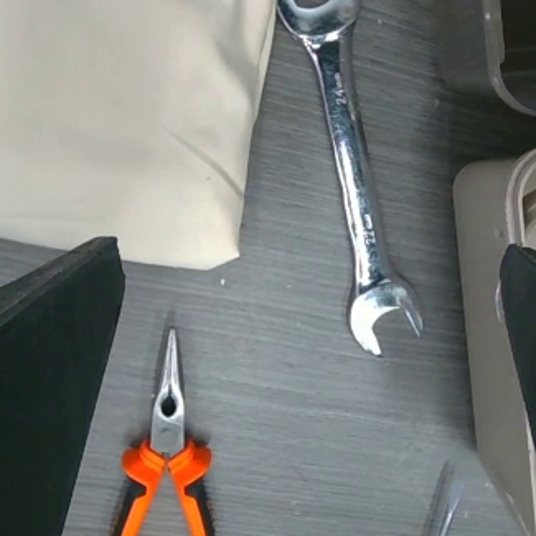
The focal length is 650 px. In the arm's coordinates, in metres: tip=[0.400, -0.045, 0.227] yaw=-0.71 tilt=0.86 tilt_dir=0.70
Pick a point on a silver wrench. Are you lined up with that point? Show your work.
Silver wrench: at (345, 154)
Going straight down, the gripper lands at: (246, 202)
Gap right in the image ≈ 0.056 m
Gap up in the image ≈ 0.026 m
Image right, in the arm's axes = (cos(yaw), sin(yaw)) = (cos(-0.71), sin(-0.71)) = (0.758, -0.652)
Image up, in the arm's axes = (-sin(yaw), cos(yaw)) = (0.652, 0.758)
Move = gap right · image right + gap up · image up = 0.056 · (0.758, -0.652) + 0.026 · (0.652, 0.758) = (0.059, -0.017) m
New position = tip + move = (0.400, -0.045) + (0.059, -0.017) = (0.459, -0.062) m
Distance to move = √(0.059² + (-0.017)²) = 0.061 m
Lined up (within 0.02 m)? 0.061 ≥ 0.02, so no
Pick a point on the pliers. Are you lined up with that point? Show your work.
Pliers: at (170, 418)
Going straight down, the gripper lands at: (246, 202)
Gap right in the image ≈ -0.037 m
Gap up in the image ≈ -0.115 m
Image right, in the arm's axes = (cos(yaw), sin(yaw)) = (cos(-0.71), sin(-0.71)) = (0.758, -0.652)
Image up, in the arm's axes = (-sin(yaw), cos(yaw)) = (0.652, 0.758)
Move = gap right · image right + gap up · image up = -0.037 · (0.758, -0.652) + (-0.115) · (0.652, 0.758) = (-0.103, -0.063) m
New position = tip + move = (0.400, -0.045) + (-0.103, -0.063) = (0.297, -0.108) m
Distance to move = √((-0.103)² + (-0.063)²) = 0.121 m
Lined up (within 0.02 m)? 0.121 ≥ 0.02, so no
